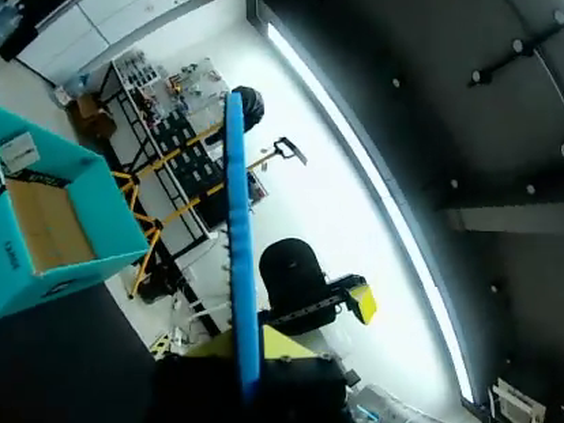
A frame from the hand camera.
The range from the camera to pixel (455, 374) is 3.22 meters.
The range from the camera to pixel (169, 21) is 2.59 meters.
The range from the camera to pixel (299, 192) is 3.19 meters.
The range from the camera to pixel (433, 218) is 3.17 meters.
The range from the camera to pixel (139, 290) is 2.14 meters.
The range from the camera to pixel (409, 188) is 3.16 meters.
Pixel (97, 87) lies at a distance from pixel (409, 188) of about 3.91 meters.
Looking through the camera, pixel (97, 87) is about 2.70 meters away.
